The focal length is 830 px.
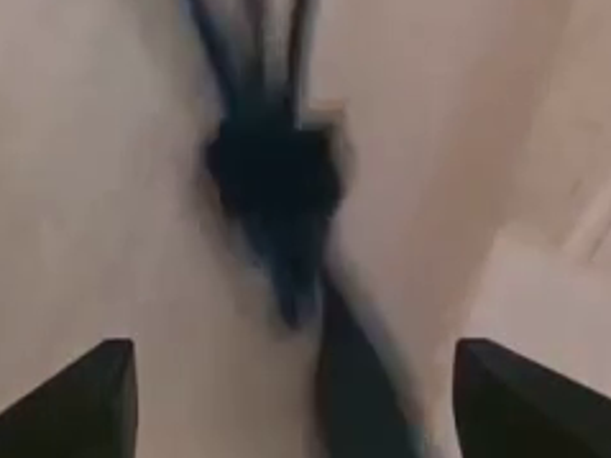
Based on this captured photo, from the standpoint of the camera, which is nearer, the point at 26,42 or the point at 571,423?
the point at 571,423

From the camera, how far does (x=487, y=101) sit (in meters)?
0.154

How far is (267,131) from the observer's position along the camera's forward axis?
0.129 meters

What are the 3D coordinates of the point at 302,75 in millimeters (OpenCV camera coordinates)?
(-1, -26, 139)

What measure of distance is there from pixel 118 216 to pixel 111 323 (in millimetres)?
17

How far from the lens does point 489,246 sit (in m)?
0.153

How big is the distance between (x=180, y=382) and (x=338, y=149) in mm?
47

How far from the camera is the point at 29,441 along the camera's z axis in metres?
0.072

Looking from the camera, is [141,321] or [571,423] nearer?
[571,423]

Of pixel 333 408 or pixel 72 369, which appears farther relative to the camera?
pixel 333 408

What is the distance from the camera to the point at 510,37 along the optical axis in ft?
0.512

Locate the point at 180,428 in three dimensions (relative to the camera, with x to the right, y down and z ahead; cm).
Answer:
(-2.0, 3.2, 13.0)

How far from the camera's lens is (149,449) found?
0.129 m

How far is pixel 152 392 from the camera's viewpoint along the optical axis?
0.423ft

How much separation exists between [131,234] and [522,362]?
0.202ft

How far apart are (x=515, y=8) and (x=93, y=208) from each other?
86mm

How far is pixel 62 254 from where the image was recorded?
0.407ft

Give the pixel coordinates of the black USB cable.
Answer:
[272, 177]
